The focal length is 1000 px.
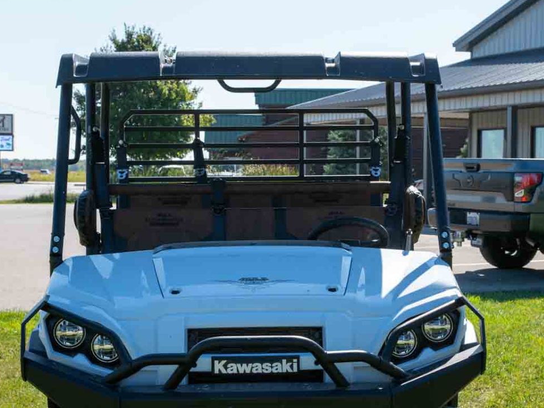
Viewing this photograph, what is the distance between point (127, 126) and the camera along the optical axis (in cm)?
560

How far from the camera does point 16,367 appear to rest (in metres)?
7.32

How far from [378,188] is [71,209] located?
27.2 meters

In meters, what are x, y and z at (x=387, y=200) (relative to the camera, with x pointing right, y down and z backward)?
(0.57, -0.02, -4.93)

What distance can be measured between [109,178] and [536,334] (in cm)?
437

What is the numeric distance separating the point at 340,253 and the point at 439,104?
60.6ft

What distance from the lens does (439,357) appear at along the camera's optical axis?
3.48 m

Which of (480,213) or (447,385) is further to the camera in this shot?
(480,213)

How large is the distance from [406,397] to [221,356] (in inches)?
25.0

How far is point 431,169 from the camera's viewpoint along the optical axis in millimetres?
4540

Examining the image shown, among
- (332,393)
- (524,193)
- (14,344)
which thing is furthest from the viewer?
(524,193)

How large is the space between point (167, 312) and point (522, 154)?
21.1 meters

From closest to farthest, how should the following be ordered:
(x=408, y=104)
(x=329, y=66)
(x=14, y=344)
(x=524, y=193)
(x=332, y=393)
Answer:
(x=332, y=393), (x=329, y=66), (x=408, y=104), (x=14, y=344), (x=524, y=193)

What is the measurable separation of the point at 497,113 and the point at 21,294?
16052 mm

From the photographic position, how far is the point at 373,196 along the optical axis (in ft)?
16.7

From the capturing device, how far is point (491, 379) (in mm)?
6609

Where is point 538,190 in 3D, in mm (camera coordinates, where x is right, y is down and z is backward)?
(2999, -152, -11144)

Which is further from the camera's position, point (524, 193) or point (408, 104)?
point (524, 193)

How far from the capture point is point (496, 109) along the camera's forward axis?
23.0 metres

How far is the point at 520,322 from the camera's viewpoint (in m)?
8.50

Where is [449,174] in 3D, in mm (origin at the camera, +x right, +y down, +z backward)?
(2188, -365, -12223)

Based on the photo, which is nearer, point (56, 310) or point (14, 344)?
point (56, 310)

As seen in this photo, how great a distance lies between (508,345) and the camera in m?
7.61
